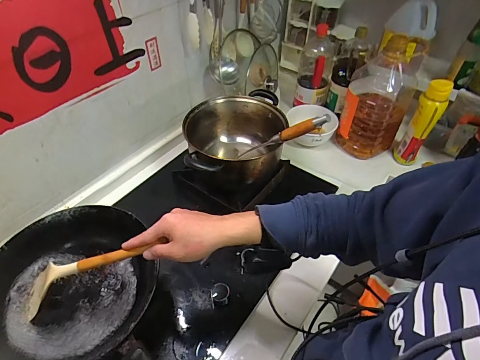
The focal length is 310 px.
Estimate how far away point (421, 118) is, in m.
0.830
